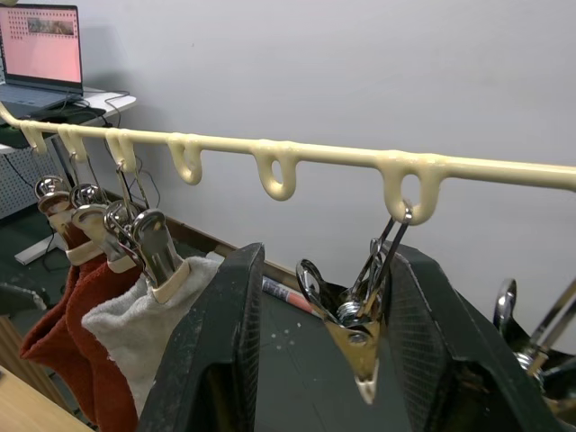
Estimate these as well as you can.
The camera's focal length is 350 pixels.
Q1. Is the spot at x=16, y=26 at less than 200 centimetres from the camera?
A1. yes

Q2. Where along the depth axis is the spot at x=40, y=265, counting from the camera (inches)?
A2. Estimated at 47.7 inches.

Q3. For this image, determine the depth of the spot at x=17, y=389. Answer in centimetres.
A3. That's 30.4 centimetres.

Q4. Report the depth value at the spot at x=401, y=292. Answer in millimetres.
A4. 84 millimetres or so.

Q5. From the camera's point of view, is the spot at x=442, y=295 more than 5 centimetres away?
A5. yes

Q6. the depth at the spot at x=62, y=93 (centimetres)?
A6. 97.4 centimetres or so.

